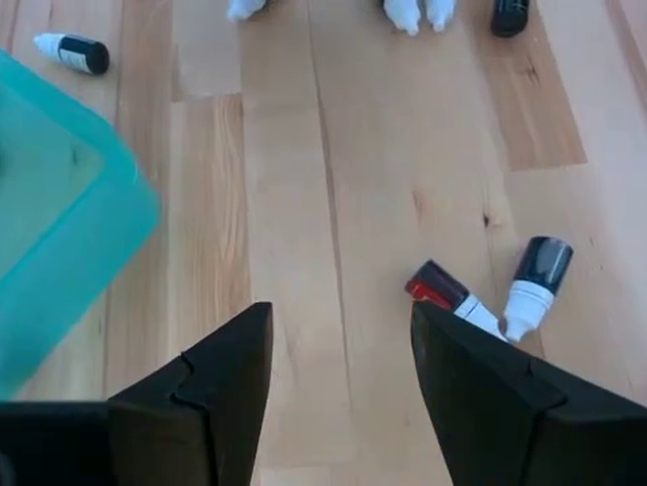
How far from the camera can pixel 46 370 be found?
21.4 centimetres

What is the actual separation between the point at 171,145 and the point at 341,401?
0.169 metres

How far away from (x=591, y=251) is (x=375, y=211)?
0.105m

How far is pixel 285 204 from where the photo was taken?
23.3cm

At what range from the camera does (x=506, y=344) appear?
8.0cm

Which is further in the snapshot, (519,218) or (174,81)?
(174,81)

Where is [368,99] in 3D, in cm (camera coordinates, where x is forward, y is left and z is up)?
(24.9, -2.5, 8.1)

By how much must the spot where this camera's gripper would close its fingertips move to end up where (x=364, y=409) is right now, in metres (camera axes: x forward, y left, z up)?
(0.089, -0.013, -0.056)

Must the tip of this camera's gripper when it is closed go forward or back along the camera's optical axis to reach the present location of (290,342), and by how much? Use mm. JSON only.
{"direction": "forward", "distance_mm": 101}

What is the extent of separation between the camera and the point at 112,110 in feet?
0.854

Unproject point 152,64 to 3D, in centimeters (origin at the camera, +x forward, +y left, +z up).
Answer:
(26.9, 10.7, 11.2)

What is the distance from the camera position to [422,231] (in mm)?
223

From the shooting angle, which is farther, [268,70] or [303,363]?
[268,70]

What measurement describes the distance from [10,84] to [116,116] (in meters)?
0.069

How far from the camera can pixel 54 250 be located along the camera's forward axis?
17.4cm

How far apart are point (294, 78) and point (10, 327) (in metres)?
0.193

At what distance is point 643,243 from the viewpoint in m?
0.213

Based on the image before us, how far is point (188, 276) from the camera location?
22.4 cm

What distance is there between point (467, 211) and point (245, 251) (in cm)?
11.5

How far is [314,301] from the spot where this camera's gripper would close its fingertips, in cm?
10.7

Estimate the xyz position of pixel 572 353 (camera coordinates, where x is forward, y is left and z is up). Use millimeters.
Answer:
(200, -112, -50)

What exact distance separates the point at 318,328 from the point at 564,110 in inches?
6.88

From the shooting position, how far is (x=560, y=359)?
0.654 ft

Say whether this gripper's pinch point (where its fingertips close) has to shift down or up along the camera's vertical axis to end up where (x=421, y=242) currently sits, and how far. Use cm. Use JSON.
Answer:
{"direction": "up", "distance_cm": 2.0}

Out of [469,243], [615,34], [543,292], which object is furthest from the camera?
[615,34]

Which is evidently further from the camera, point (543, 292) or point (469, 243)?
point (469, 243)

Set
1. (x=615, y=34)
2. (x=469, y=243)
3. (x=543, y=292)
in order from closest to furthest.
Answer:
1. (x=543, y=292)
2. (x=469, y=243)
3. (x=615, y=34)
